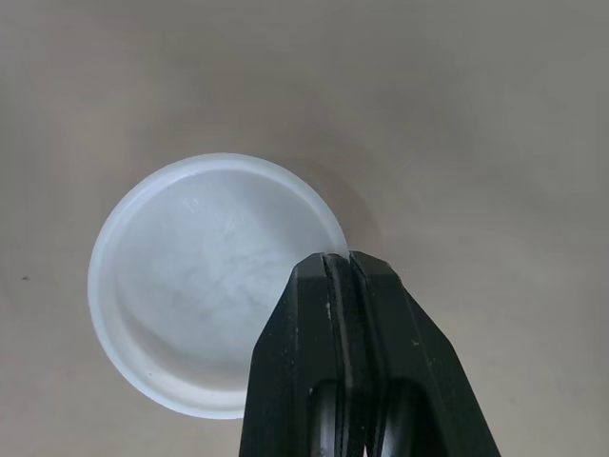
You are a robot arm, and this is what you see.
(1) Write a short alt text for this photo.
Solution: A black gripper over the edge of a round white object on a plain beige-grey surface.
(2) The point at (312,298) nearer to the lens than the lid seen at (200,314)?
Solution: Yes
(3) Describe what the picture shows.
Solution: Seen from above, a round, white, shallow dish or lid with a raised rim lies on a plain brownish-grey surface, with the dark jaws of a gripper reaching in from the bottom and overlapping its right side.
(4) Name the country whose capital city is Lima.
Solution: Peru
